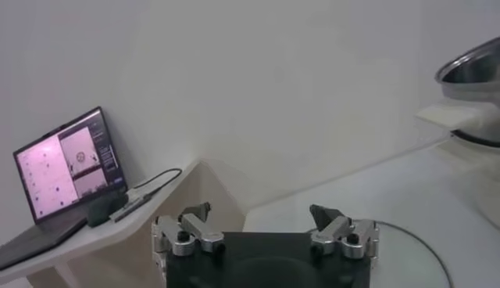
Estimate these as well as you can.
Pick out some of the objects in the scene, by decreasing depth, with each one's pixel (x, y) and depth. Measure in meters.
1. black laptop: [75, 163], 0.745 m
2. silver metal pot: [474, 75], 0.372 m

